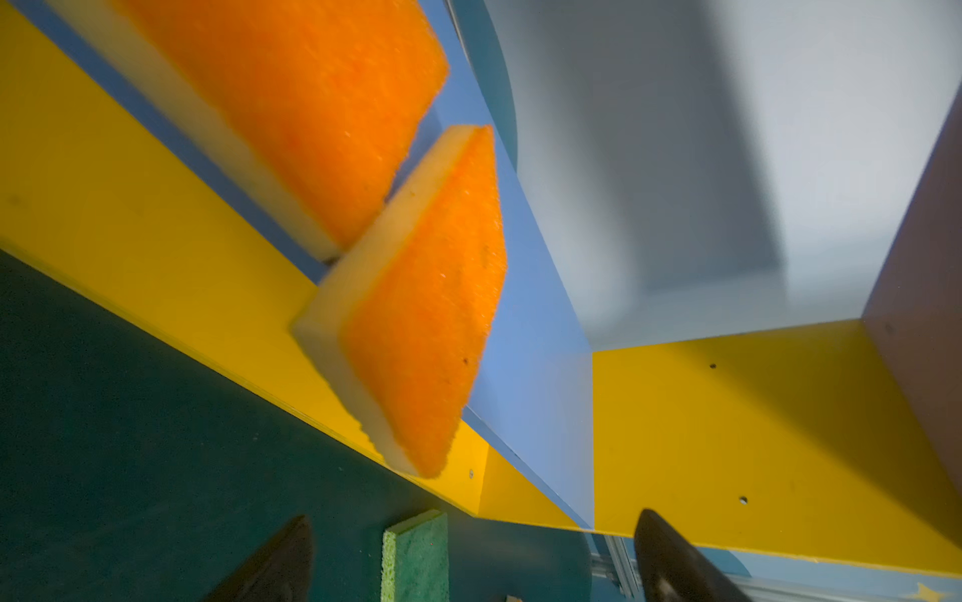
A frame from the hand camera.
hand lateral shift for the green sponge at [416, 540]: 4.7 cm left.
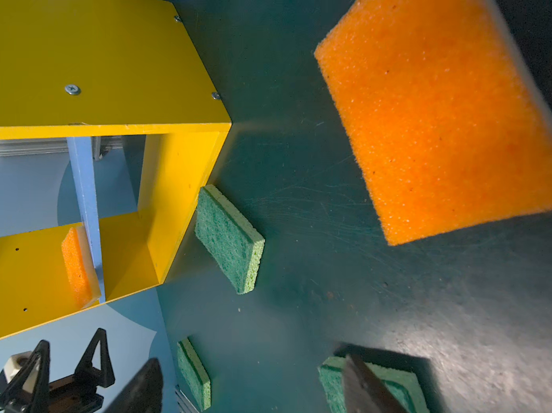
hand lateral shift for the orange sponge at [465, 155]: 9.1 cm right.
